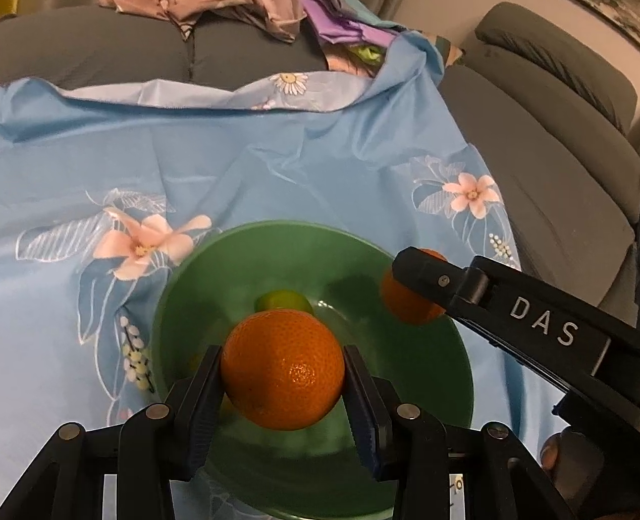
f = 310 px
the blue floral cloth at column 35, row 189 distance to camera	230 millimeters.
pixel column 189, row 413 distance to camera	71 millimeters.
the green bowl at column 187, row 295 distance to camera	172 millimeters.
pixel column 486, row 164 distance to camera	561 millimeters.
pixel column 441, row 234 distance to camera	495 millimeters.
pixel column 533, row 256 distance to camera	524 millimeters.
